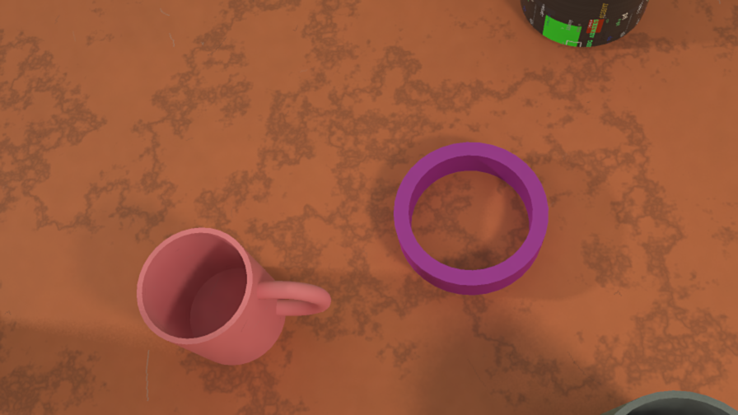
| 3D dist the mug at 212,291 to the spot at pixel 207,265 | 2.3 centimeters. |
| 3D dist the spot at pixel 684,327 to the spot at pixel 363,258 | 19.8 centimeters. |
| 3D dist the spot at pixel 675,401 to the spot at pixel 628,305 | 11.6 centimeters. |
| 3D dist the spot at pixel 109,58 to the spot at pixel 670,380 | 45.4 centimeters. |
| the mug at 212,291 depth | 44.7 centimeters. |
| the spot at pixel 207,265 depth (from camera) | 43.3 centimeters. |
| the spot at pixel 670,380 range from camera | 39.6 centimeters. |
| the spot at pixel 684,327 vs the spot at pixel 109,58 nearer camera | The spot at pixel 684,327. |
